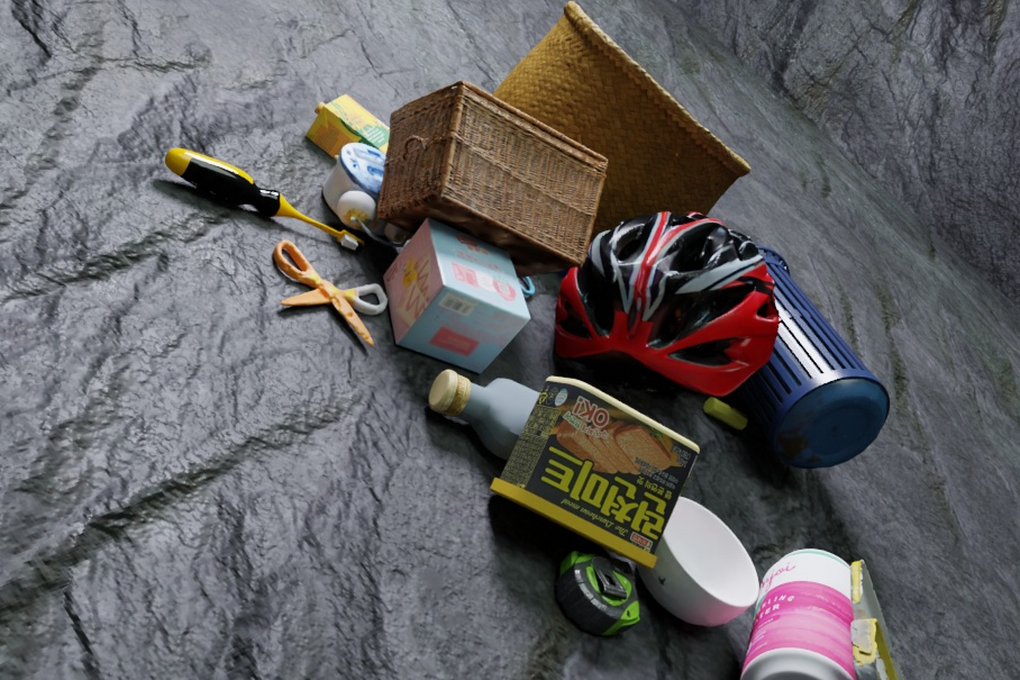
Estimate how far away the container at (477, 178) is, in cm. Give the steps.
Endpoints: (389, 139), (595, 219)
Actual size ≈ 20.7 cm
Size in pixels = sqrt((595 - 389)^2 + (219 - 139)^2) = 221 px
Focal length ≈ 1030 px
Depth = focal length * actual size / size in pixels = 1030 * 20.7 / 221 = 96.5 cm
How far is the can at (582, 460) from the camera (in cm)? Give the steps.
Endpoints: (520, 431), (674, 508)
Actual size ≈ 13.3 cm
Size in pixels = sqrt((674 - 520)^2 + (508 - 431)^2) = 172 px
Depth = focal length * actual size / size in pixels = 1030 * 13.3 / 172 = 79.6 cm
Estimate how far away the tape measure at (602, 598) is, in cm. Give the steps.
Endpoints: (554, 593), (637, 594)
Actual size ≈ 6.1 cm
Size in pixels = sqrt((637 - 554)^2 + (594 - 593)^2) = 83 px
Depth = focal length * actual size / size in pixels = 1030 * 6.1 / 83 = 75.7 cm
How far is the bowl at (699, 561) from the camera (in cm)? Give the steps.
Endpoints: (659, 543), (756, 598)
Actual size ≈ 9.0 cm
Size in pixels = sqrt((756 - 659)^2 + (598 - 543)^2) = 112 px
Depth = focal length * actual size / size in pixels = 1030 * 9.0 / 112 = 82.8 cm
